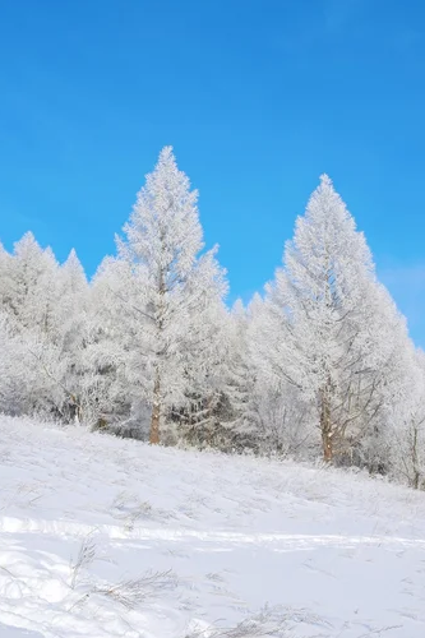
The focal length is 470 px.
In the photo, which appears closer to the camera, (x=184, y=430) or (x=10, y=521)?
(x=10, y=521)

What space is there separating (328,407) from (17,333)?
67.1 ft

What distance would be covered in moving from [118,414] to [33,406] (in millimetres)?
4847

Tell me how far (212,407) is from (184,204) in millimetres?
13218

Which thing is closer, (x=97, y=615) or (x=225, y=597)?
(x=97, y=615)

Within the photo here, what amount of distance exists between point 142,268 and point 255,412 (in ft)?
39.4

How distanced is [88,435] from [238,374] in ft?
53.0

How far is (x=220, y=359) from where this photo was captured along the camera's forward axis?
82.7ft

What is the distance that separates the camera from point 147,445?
12.3m

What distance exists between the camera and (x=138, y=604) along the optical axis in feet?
8.17

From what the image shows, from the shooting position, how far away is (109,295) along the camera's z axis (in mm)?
19216

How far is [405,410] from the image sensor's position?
21.7 meters

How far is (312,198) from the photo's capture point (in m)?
18.0

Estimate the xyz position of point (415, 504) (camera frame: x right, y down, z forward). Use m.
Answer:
(4.30, 3.93, 10.11)

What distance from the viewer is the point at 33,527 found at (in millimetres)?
3624

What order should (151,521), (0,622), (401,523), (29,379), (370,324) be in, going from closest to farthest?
(0,622)
(151,521)
(401,523)
(370,324)
(29,379)

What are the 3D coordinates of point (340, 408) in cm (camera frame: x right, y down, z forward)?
(497, 350, 1848)

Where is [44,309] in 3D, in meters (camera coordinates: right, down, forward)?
(-11.20, -0.65, 31.31)

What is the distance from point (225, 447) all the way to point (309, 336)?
1404 centimetres

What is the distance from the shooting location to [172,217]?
60.2ft

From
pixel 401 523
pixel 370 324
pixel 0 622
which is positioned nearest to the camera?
pixel 0 622

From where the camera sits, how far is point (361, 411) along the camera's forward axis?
17.8m
